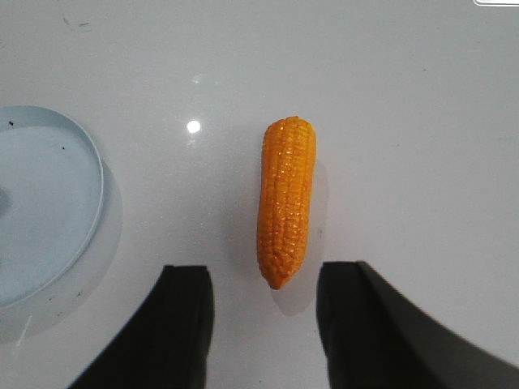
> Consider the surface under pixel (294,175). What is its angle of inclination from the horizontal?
14°
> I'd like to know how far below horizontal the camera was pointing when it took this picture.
69°
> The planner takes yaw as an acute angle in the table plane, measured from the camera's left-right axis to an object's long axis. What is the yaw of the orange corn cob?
86°
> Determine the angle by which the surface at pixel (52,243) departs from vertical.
89°
